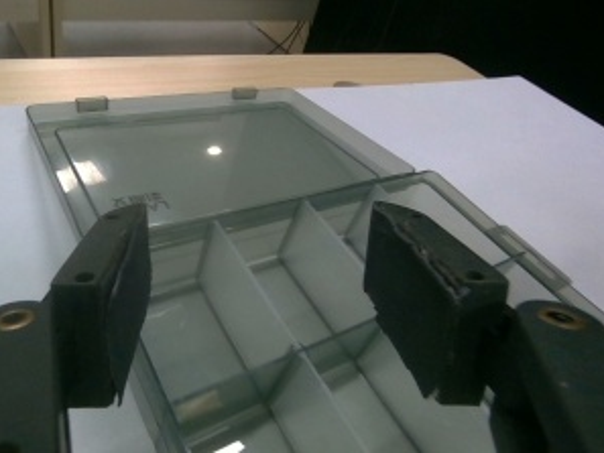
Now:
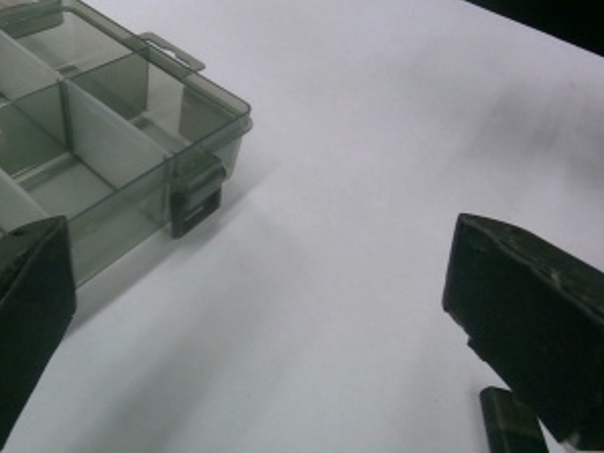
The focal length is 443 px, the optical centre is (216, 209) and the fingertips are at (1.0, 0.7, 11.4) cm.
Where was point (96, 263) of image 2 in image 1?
out of view
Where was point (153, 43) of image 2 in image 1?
[513, 240]
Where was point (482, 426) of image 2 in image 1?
out of view
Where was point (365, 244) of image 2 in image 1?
out of view
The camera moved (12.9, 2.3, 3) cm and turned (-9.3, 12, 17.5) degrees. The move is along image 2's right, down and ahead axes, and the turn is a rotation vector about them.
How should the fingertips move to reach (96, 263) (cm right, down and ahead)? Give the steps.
In image 1: out of view, so can't triangulate
Depth: about 16.2 cm
Right of the camera = (x - centre x) * depth / focal length = (96 - 216) * 16.2 / 443 = -4.4 cm
Down from the camera = (y - centre y) * depth / focal length = (263 - 209) * 16.2 / 443 = 2.0 cm
From the fingertips = (right, down, depth) - fingertips = (-4.4, 2.0, 16.2) - (1.0, 0.7, 11.4) = (-5.4, 1.3, 4.8) cm
If I closed now, would that point be between the fingertips? no
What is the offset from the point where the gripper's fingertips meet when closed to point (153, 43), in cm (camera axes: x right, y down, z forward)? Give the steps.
In image 1: (513, 240)
Lens distortion: small
Corrected for the turn = (513, 240) rotated by (9.3, -12, -17.5) degrees = (384, 100)
Parallax in x = 384 - 153 = 231 px
Pixels from centre = 384 - 216 = 168 px
Depth = (focal length * move right - pixels from centre * move ahead) / parallax = (443 * 12.9 - 168 * 3) / 231 = (5714.7 - 504) / 231 = 5210.7 / 231 = 22.6 cm
Right of the camera = (x - centre x) * depth / focal length = (153 - 216) * 22.6 / 443 = -3.2 cm
Down from the camera = (y - centre y) * depth / focal length = (43 - 209) * 22.6 / 443 = -8.5 cm
From the fingertips = (right, down, depth) - fingertips = (-3.2, -8.5, 22.6) - (1.0, 0.7, 11.4) = (-4.2, -9.2, 11.2) cm
If I closed now, would that point be between the fingertips? no
